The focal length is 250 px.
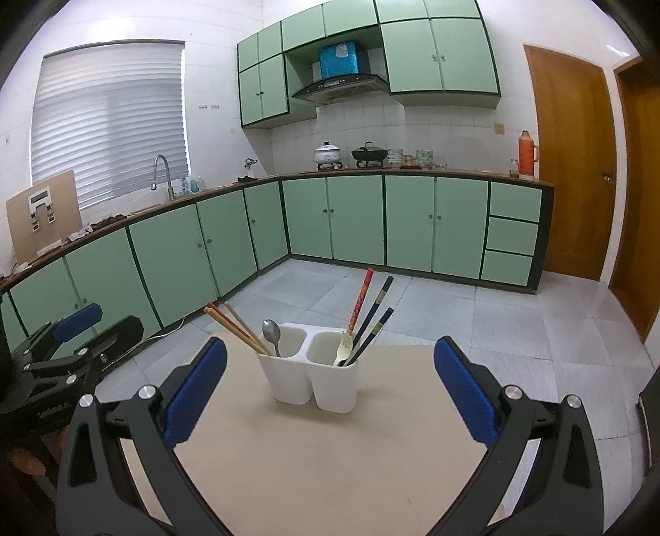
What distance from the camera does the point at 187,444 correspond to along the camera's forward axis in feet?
0.94

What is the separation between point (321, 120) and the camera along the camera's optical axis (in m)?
2.19

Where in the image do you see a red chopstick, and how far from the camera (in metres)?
(359, 300), 0.352 metres

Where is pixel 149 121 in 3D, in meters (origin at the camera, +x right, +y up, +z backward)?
(-1.454, 1.183, -1.357)

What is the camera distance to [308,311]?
61.05 inches

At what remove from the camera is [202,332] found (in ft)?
4.58

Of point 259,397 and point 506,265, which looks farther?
point 506,265

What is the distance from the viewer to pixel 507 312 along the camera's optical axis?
127.6 centimetres

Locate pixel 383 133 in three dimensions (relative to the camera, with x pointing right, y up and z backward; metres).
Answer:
(0.452, 1.206, -1.976)

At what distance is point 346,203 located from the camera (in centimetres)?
186.9

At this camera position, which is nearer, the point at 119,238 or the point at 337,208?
the point at 119,238

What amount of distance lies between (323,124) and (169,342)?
2291 millimetres

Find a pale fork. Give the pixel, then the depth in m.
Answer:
(343, 350), 0.355 m

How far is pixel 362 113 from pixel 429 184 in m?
1.05

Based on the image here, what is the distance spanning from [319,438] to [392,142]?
221.4 cm

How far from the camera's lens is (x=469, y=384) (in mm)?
78

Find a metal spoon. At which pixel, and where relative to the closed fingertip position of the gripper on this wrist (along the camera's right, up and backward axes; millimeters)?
(272, 333), offset (-93, -63, -250)

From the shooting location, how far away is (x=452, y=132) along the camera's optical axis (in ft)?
5.50

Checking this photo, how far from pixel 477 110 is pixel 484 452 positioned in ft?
7.20

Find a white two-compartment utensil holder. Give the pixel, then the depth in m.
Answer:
(313,378), 0.332 m

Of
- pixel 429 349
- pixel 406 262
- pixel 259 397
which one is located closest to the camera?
pixel 259 397

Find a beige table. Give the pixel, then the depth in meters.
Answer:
(330, 466), 0.271 meters
